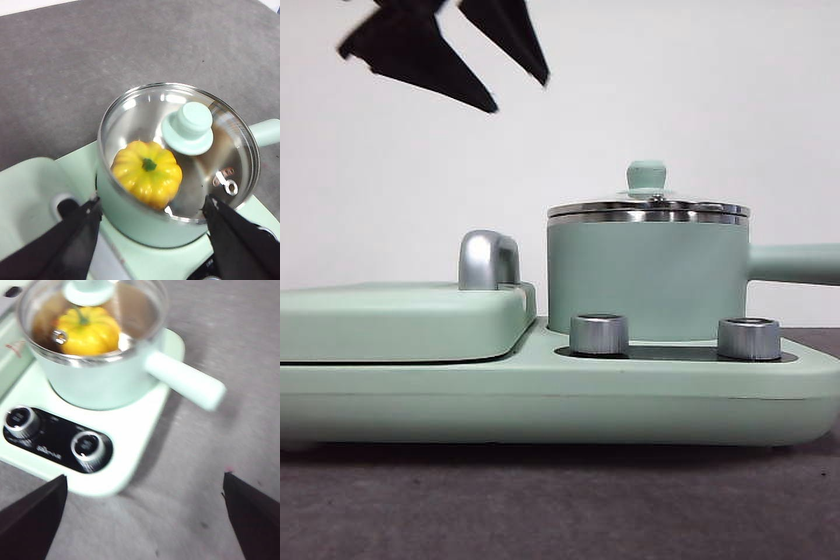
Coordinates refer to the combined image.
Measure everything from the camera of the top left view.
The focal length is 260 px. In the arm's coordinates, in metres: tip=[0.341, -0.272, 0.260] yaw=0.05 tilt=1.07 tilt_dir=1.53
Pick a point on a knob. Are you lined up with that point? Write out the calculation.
Knob: pixel (188, 128)
Going straight down, the gripper lands at: (130, 274)
Error right in the picture ≈ 0.037 m
Error up in the picture ≈ 0.096 m
Picture right, in the arm's axes = (cos(yaw), sin(yaw)) = (cos(0.05), sin(0.05)) = (0.999, 0.050)
Picture up, in the arm's axes = (-sin(yaw), cos(yaw)) = (-0.050, 0.999)
Move = error right × picture right + error up × picture up = 0.037 × (0.999, 0.050) + 0.096 × (-0.050, 0.999) = (0.032, 0.098) m
Target = tip + move = (0.341, -0.272) + (0.032, 0.098) = (0.373, -0.174) m
Distance to move = √(0.032² + 0.098²) = 0.103 m
Lined up (within 0.02 m)? 0.103 ≥ 0.02, so no
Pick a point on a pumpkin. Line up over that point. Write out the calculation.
Pumpkin: pixel (148, 174)
Going straight down, the gripper lands at: (130, 274)
Error right in the picture ≈ 0.012 m
Error up in the picture ≈ 0.096 m
Picture right, in the arm's axes = (cos(yaw), sin(yaw)) = (cos(0.05), sin(0.05)) = (0.999, 0.050)
Picture up, in the arm's axes = (-sin(yaw), cos(yaw)) = (-0.050, 0.999)
Move = error right × picture right + error up × picture up = 0.012 × (0.999, 0.050) + 0.096 × (-0.050, 0.999) = (0.007, 0.097) m
Target = tip + move = (0.341, -0.272) + (0.007, 0.097) = (0.348, -0.175) m
Distance to move = √(0.007² + 0.097²) = 0.097 m
Already lined up (within 0.02 m)? 0.097 ≥ 0.02, so no
